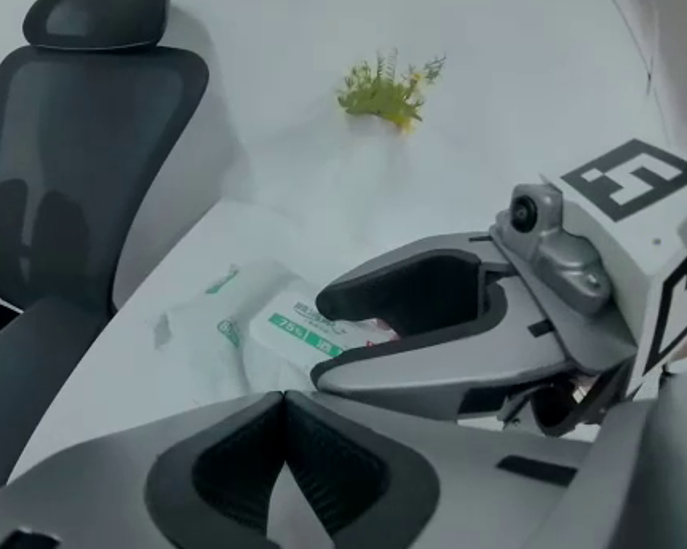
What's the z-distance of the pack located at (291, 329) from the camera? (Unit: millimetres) Roughly 133 mm from the viewpoint.
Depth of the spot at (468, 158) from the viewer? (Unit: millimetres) 552 mm from the camera.
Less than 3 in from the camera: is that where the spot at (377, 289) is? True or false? false
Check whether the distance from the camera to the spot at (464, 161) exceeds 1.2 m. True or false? false
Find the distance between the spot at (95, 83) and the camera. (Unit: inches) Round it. Roughly 8 in.
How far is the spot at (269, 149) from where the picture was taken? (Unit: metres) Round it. Roughly 0.44 m.
